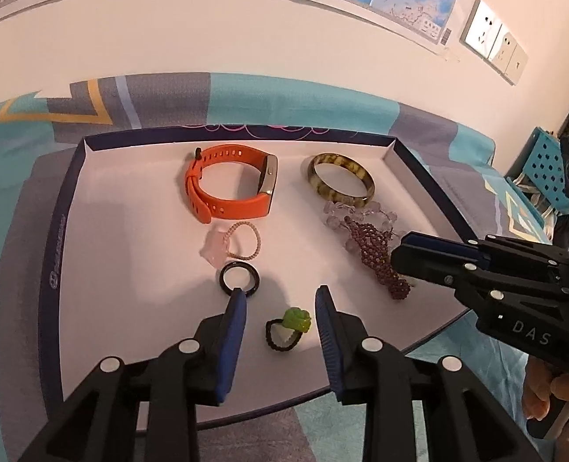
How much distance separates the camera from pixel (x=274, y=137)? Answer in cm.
Approximately 21.4 centimeters.
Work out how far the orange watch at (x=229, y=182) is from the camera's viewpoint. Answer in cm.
Close to 19.1 centimeters.
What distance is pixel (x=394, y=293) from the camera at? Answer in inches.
I'd say 6.5 inches.
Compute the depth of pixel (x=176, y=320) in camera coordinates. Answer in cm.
The depth is 12.4 centimeters.
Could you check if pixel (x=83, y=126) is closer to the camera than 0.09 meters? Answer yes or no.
No.
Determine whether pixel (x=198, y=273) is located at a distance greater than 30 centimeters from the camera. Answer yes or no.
No.
